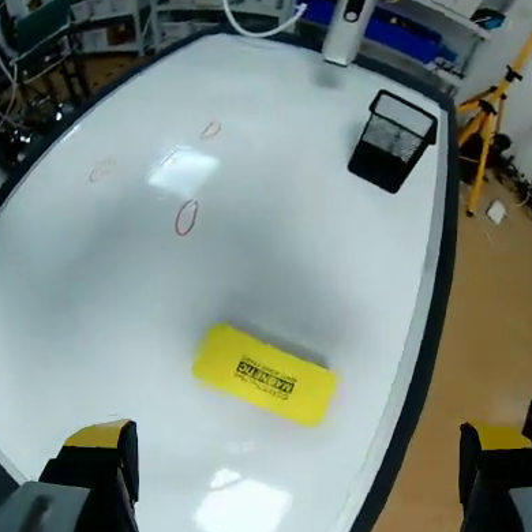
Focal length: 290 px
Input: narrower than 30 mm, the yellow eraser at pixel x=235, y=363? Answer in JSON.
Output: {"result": false}
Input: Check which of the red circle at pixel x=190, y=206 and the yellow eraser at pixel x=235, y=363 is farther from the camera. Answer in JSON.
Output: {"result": "red circle"}
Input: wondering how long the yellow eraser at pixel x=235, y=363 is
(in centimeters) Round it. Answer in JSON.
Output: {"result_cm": 11}
